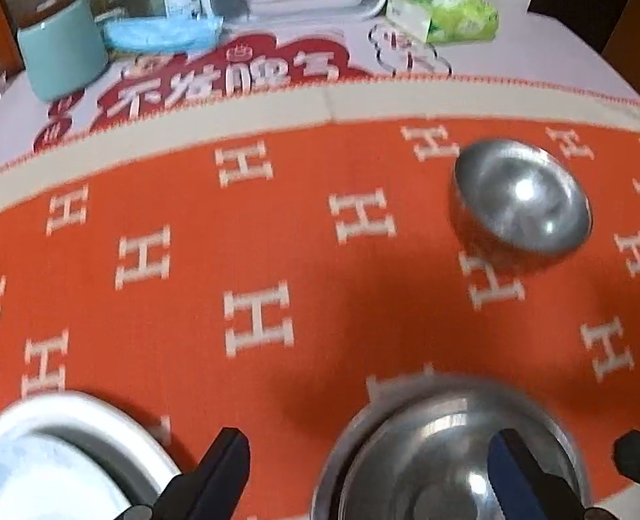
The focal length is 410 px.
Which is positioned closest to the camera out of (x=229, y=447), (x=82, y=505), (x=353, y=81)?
(x=229, y=447)

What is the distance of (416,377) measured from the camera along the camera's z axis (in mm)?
249

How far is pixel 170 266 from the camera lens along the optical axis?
29.6 cm

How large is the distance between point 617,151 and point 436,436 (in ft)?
1.431

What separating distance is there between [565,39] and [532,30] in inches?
2.86

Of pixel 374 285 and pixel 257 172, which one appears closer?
pixel 374 285

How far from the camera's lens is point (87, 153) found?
1.236ft

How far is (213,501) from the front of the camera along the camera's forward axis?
0.271 ft

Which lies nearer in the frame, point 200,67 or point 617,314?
point 617,314

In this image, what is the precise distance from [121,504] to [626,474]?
24.2cm

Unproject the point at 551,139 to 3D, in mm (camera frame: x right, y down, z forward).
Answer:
(251, -147, 390)

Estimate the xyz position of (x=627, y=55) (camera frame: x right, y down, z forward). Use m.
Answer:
(1.533, -1.185, 1.483)

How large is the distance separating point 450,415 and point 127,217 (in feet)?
0.971

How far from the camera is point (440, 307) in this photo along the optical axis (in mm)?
276

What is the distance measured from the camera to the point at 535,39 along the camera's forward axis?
1.800 feet

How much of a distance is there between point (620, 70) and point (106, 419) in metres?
2.473

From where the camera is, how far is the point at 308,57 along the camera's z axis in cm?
46.0

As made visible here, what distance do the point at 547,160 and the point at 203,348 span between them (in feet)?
0.972

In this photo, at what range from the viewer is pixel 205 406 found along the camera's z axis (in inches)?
9.44

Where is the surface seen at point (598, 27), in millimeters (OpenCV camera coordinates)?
(1483, -1424, 1626)

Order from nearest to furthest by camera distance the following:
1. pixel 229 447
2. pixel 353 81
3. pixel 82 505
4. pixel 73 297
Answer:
pixel 229 447 < pixel 82 505 < pixel 73 297 < pixel 353 81

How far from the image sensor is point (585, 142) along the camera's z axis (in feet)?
1.291

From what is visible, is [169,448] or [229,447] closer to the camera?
[229,447]
